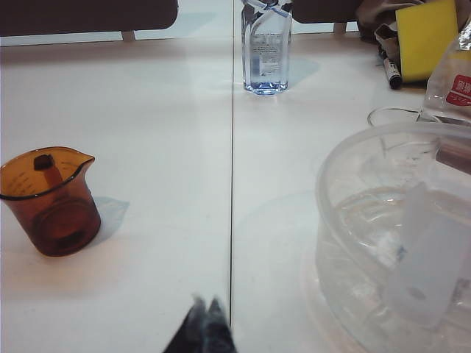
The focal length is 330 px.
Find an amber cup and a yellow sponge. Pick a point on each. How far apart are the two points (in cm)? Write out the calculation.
Amber cup: pixel (61, 220), depth ≈ 23.5 cm
Yellow sponge: pixel (427, 26), depth ≈ 43.2 cm
Offset in the image plane ≈ 43.0 cm
Depth offset = 43.2 − 23.5 = 19.7 cm
Straight-line distance = √(offset in the image plane² + depth offset²) = √(43.0² + 19.7²) = 47.3 cm
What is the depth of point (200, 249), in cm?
24.8
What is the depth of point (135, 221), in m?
0.273
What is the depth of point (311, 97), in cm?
43.6
